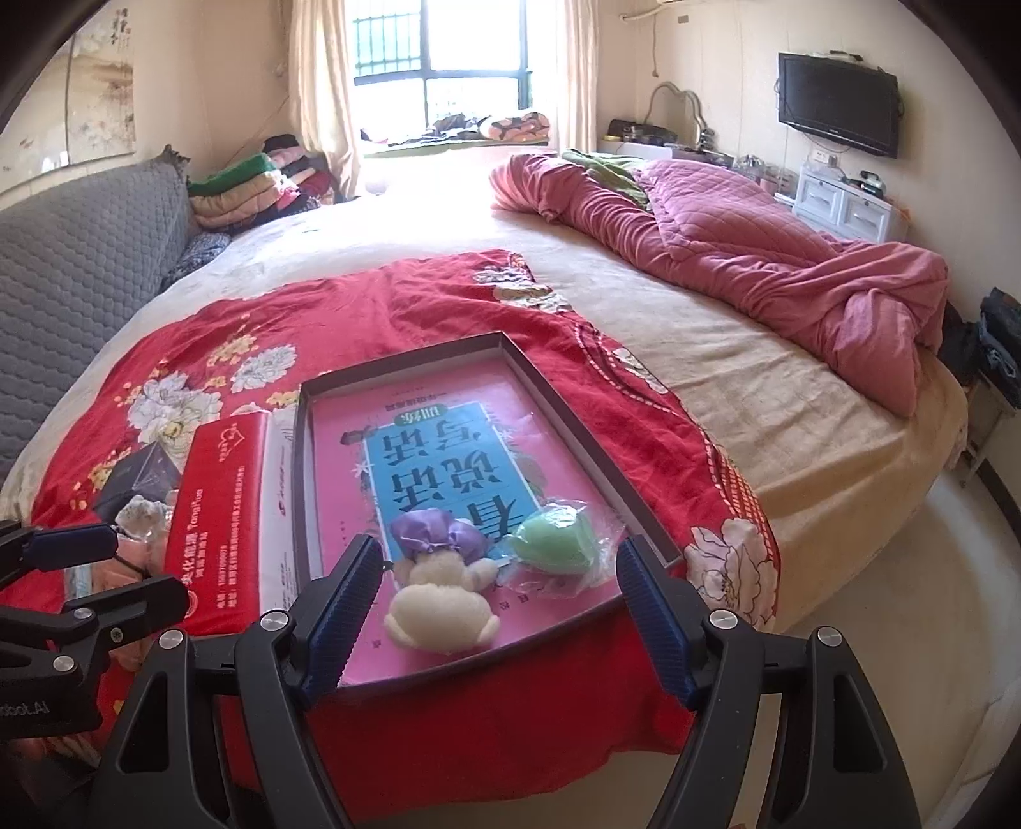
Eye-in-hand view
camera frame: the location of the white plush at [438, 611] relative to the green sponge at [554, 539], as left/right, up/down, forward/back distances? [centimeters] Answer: left 6.4 cm, down 3.1 cm and back 3.4 cm
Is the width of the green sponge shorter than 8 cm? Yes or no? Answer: yes
